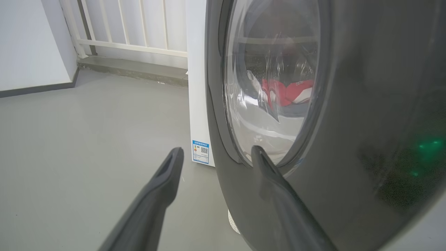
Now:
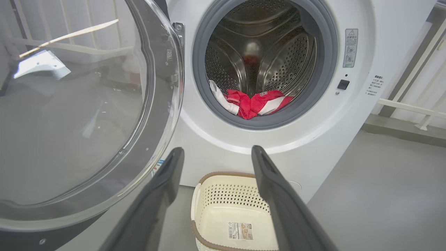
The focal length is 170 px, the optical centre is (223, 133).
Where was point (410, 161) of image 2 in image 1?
out of view
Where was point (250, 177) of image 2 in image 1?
hidden
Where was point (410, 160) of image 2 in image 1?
out of view
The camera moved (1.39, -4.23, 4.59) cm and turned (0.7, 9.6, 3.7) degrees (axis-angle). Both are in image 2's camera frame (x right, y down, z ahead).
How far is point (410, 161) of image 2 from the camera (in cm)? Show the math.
In image 1: out of view, so can't triangulate
Depth by eye ≈ 112.5 cm
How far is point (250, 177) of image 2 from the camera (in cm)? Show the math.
In image 1: hidden, so can't triangulate
Depth by eye ≈ 54.9 cm
